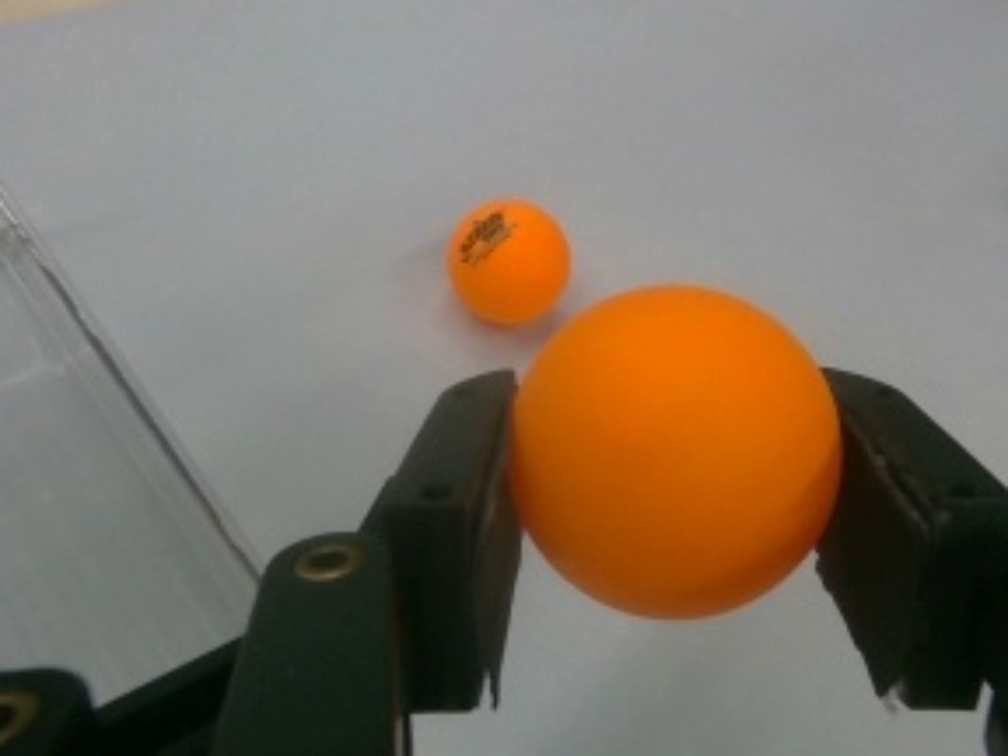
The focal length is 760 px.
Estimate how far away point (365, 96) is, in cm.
31.5
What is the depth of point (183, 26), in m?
0.32
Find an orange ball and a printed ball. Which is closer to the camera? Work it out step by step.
Orange ball: pixel (673, 449), depth ≈ 7.0 cm
Printed ball: pixel (509, 264), depth ≈ 23.2 cm
Compare the depths: 7.0 < 23.2
Closer to the camera: orange ball
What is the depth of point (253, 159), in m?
0.28
